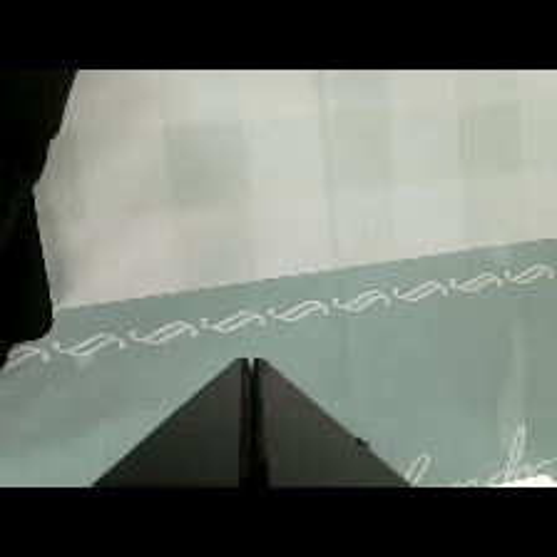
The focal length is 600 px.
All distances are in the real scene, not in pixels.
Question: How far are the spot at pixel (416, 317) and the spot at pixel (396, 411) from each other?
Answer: about 2.0in

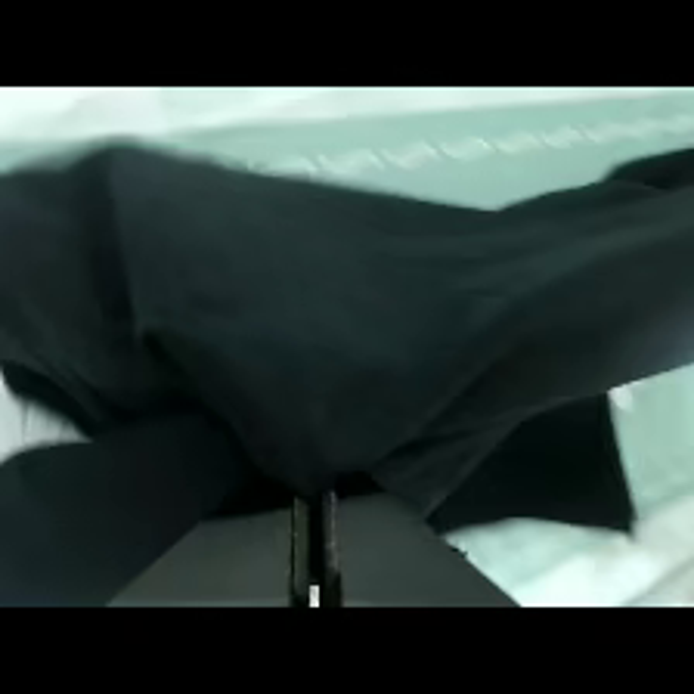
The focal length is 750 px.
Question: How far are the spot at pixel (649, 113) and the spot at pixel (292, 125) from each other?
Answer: about 9.2in

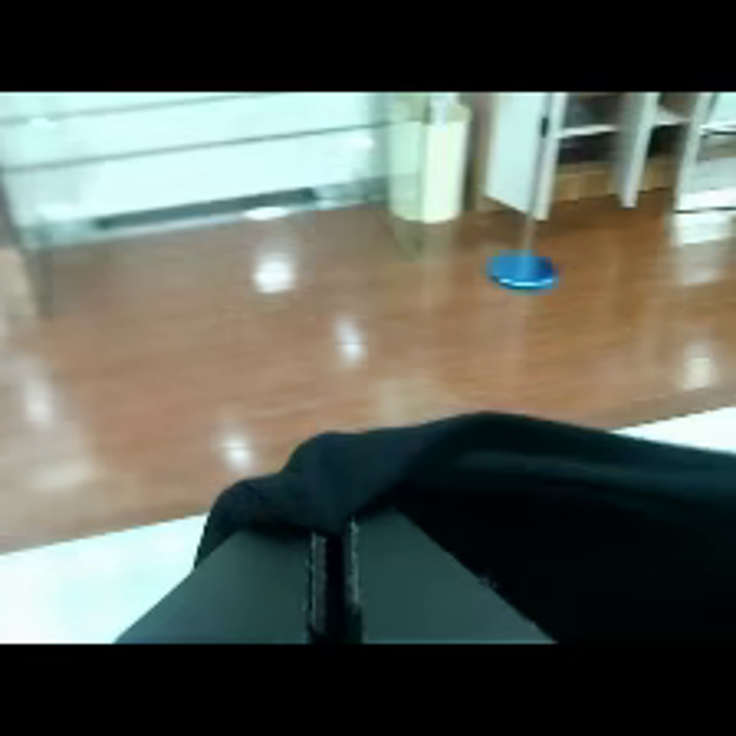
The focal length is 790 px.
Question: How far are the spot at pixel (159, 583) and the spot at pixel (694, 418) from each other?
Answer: about 27.9in

